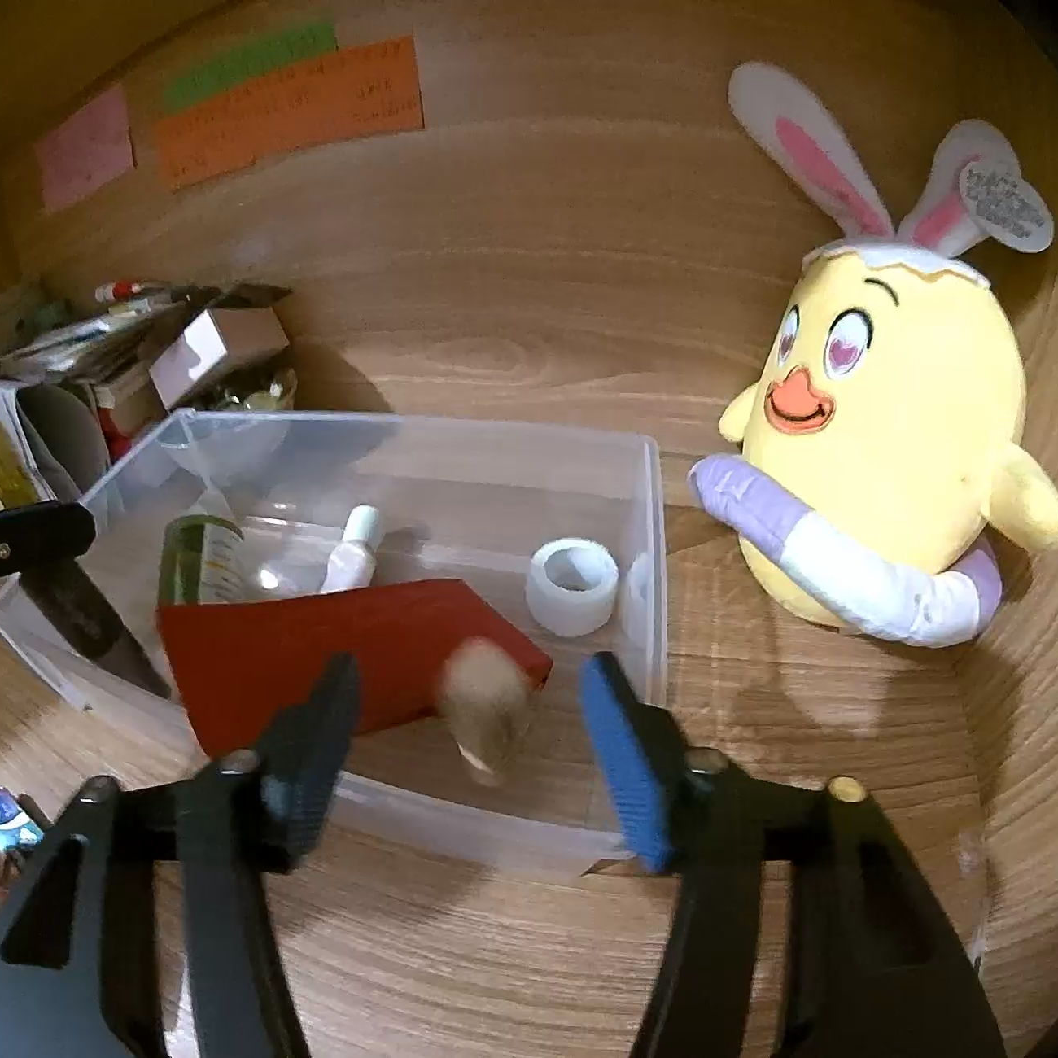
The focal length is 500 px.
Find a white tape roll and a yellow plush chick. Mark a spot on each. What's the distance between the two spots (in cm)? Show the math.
White tape roll: pixel (574, 574), depth ~ 21.7 cm
Yellow plush chick: pixel (885, 402), depth ~ 12.5 cm
Gap in the image plane ~ 11.7 cm
Depth gap = 21.7 - 12.5 = 9.2 cm
Distance = sqrt(gap in the image plane**2 + depth gap**2) = sqrt(11.7**2 + 9.2**2) = 14.9 cm
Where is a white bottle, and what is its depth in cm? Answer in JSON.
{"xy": [352, 563], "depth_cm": 22.9}
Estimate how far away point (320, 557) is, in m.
0.264
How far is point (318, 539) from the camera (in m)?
0.274
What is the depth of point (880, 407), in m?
0.126
